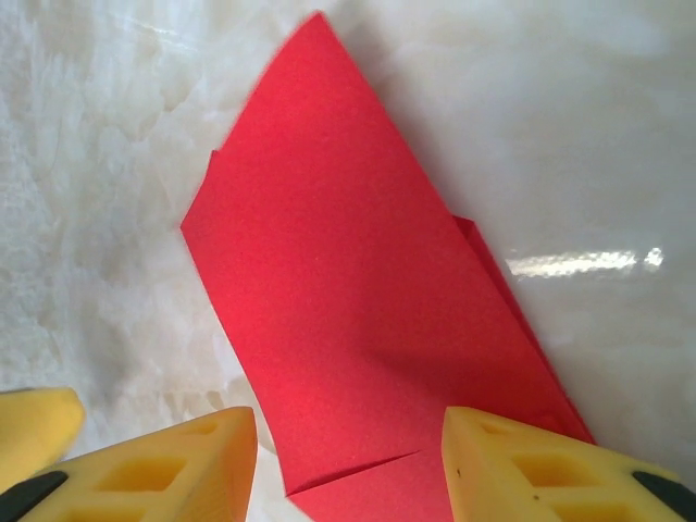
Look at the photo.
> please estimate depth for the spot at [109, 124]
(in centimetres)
Depth: 19.4 centimetres.
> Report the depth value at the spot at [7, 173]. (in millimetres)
Maybe 309 millimetres.
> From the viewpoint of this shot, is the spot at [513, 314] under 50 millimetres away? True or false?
false
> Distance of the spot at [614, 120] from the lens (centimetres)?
It's about 7.3 centimetres away.
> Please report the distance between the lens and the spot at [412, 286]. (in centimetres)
9.7 centimetres, roughly.
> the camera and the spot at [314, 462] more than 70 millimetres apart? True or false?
true
